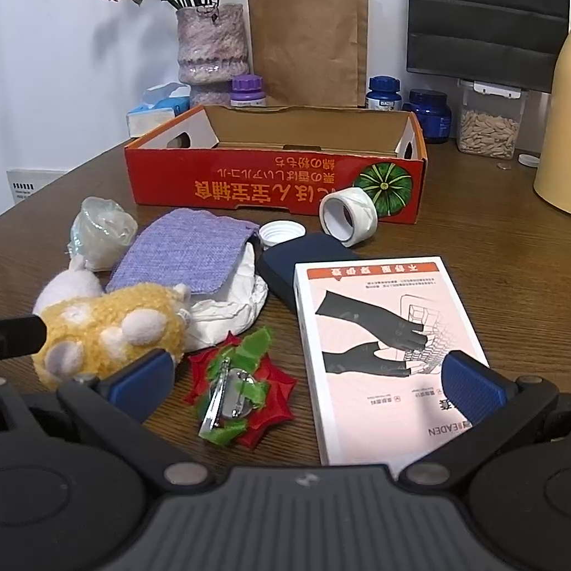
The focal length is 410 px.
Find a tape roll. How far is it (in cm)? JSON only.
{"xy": [358, 219], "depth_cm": 34.7}
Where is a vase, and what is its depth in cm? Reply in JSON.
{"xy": [213, 50], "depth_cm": 63.9}
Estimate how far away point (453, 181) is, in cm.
52.1
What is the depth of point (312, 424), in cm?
21.6
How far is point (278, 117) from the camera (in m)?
0.598
